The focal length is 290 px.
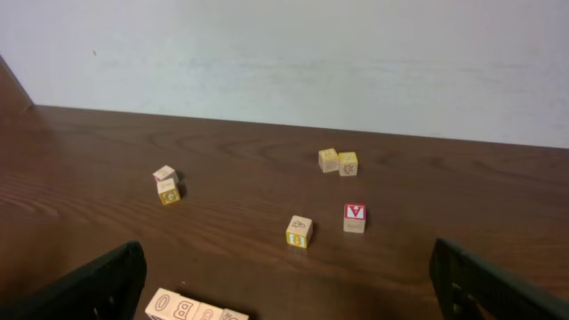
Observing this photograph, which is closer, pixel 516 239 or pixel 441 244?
pixel 441 244

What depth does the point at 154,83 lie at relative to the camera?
704 mm

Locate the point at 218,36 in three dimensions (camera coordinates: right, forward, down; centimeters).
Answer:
(-12.8, 57.8, -24.7)

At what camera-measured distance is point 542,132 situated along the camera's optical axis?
507 mm

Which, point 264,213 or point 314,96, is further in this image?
point 314,96

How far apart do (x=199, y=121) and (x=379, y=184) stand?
1.497 feet

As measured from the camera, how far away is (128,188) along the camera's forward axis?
552 millimetres

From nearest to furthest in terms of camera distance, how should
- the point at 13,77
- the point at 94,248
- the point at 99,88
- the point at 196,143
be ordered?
the point at 94,248, the point at 196,143, the point at 99,88, the point at 13,77

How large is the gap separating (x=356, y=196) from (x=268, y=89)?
29.6 centimetres

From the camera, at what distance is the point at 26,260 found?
439mm

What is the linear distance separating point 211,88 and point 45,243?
421 mm

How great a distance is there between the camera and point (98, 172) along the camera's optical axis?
599 millimetres

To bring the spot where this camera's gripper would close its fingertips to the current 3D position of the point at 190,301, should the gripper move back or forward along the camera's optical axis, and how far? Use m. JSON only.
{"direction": "forward", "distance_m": 0.241}

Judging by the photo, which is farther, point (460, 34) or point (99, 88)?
point (99, 88)

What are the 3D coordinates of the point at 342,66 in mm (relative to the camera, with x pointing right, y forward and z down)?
(114, 541, -174)

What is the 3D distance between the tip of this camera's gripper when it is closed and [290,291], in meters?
0.304

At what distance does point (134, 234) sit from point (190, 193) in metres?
0.111

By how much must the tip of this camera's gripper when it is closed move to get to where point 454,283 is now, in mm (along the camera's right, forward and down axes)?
(50, -13, 1)

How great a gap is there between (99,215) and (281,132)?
1.264ft

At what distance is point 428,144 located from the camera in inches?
22.18

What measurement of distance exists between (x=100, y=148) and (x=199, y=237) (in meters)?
0.400

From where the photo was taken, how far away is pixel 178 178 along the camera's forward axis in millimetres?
561

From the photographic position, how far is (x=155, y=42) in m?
0.631

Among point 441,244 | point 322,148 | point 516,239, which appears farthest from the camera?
point 322,148

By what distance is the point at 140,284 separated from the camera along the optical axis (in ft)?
0.305

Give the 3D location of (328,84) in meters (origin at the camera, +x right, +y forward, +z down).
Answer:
(0.092, 0.571, -0.148)

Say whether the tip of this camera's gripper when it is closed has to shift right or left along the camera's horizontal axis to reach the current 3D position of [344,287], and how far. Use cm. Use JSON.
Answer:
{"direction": "right", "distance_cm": 8.0}
